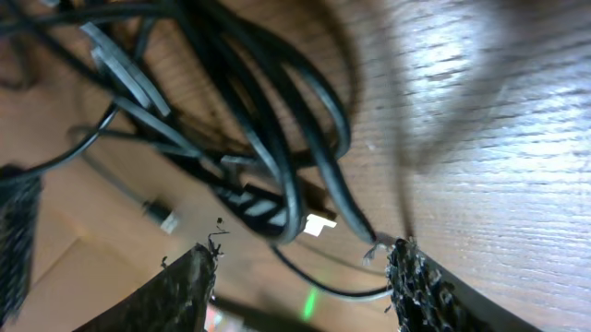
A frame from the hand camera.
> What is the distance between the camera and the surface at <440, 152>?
9.2 centimetres
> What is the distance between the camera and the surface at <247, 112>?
9.4 centimetres
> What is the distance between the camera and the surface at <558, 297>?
11.9 centimetres
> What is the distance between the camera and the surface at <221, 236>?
25.2 centimetres
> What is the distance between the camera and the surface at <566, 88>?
6.5 centimetres
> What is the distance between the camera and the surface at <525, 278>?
11.9 centimetres
